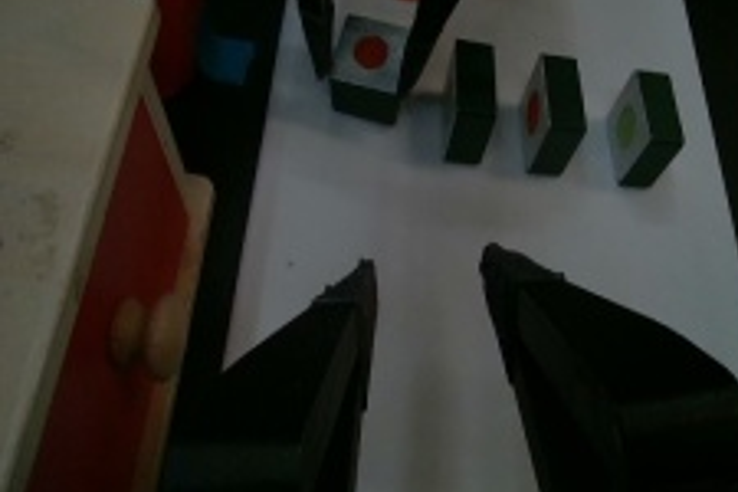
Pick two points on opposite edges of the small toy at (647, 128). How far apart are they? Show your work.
Actual size ≈ 3.7 cm
Opposite edges: (612, 134), (680, 123)
Size in pixels = √((680 - 612)² + (134 - 123)²) = 69 px
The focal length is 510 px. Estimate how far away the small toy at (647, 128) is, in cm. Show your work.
Depth = focal length · actual size / size in pixels = 510 · 3.7 / 69 = 27.3 cm
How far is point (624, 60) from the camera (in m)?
0.320
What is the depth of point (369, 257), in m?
0.249
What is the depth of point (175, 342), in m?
0.169
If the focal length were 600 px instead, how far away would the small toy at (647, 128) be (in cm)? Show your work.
Depth = focal length · actual size / size in pixels = 600 · 3.7 / 69 = 32.2 cm
